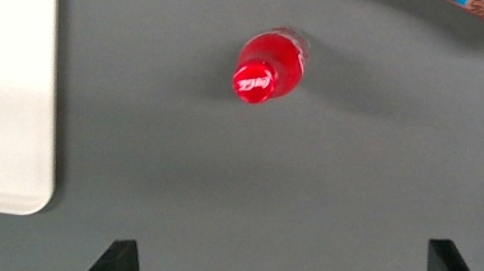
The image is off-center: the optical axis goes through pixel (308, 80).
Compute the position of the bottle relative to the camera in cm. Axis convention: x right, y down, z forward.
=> [-2.8, -1.6, 35.5]
